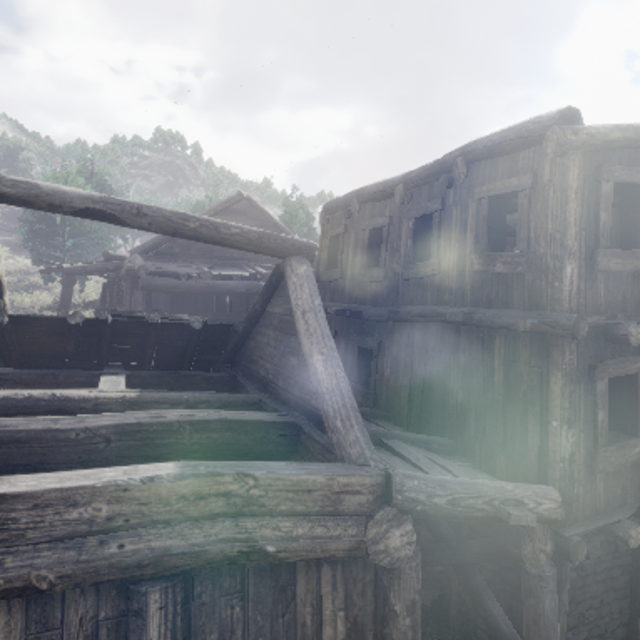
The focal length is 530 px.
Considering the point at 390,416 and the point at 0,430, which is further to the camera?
the point at 390,416

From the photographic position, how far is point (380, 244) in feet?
41.4

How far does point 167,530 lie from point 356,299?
869 centimetres

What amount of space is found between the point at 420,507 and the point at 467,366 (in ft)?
12.2

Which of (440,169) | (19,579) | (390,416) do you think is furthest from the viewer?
(390,416)

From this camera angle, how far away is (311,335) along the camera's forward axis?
7.75 m

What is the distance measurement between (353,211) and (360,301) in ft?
7.73

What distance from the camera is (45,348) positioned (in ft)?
40.2

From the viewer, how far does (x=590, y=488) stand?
709cm

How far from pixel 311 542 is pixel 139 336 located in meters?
8.20

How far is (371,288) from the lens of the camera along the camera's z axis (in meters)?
12.2

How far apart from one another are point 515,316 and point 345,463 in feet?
11.7

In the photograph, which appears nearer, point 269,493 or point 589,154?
point 269,493

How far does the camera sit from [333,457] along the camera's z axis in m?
6.21

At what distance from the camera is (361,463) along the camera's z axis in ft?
18.6

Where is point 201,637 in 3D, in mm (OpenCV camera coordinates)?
(-985, 2756, 4909)

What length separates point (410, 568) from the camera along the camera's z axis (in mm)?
5449

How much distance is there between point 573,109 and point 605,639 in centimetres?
1004

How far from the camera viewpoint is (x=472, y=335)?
8.61 metres

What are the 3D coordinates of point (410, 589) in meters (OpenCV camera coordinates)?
(0.96, 2.74, 5.45)

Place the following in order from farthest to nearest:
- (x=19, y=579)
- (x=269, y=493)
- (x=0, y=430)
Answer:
(x=0, y=430)
(x=269, y=493)
(x=19, y=579)

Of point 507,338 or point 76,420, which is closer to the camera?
point 76,420

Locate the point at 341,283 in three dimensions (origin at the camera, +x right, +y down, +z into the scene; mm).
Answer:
(651, -962, 13781)
